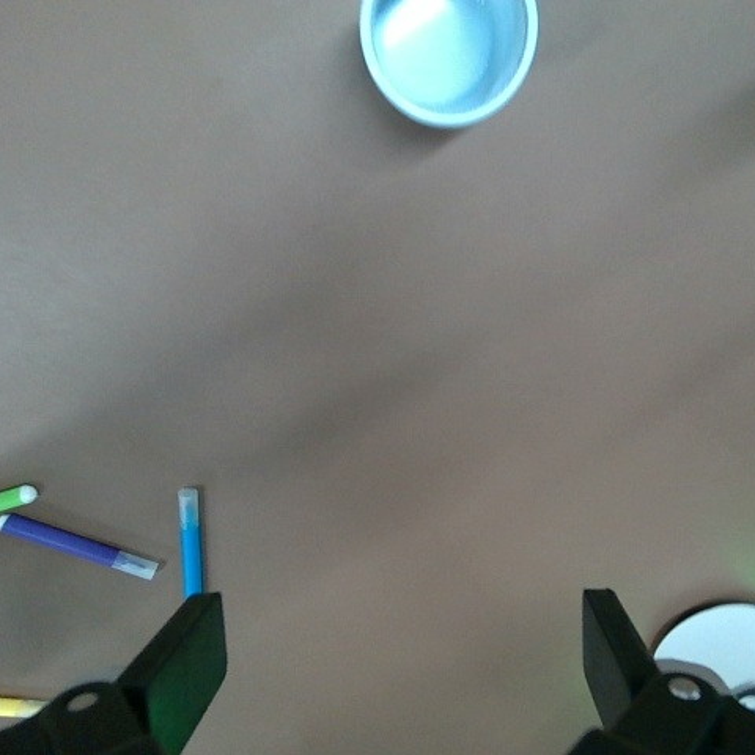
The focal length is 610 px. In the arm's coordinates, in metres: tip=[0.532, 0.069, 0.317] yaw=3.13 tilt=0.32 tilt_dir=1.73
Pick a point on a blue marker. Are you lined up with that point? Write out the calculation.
Blue marker: at (189, 543)
Where the gripper would land: (399, 278)
Error right in the picture ≈ -0.192 m
Error up in the picture ≈ -0.228 m
Picture right, in the arm's axes = (cos(yaw), sin(yaw)) = (cos(3.13), sin(3.13)) = (-1.000, 0.012)
Picture up, in the arm's axes = (-sin(yaw), cos(yaw)) = (-0.012, -1.000)
Move = error right × picture right + error up × picture up = -0.192 × (-1.000, 0.012) + (-0.228) × (-0.012, -1.000) = (0.195, 0.226) m
Target = tip + move = (0.532, 0.069) + (0.195, 0.226) = (0.727, 0.295) m
Length of the move = √(0.195² + 0.226²) = 0.298 m
Lined up (within 0.02 m)? 0.298 ≥ 0.02, so no
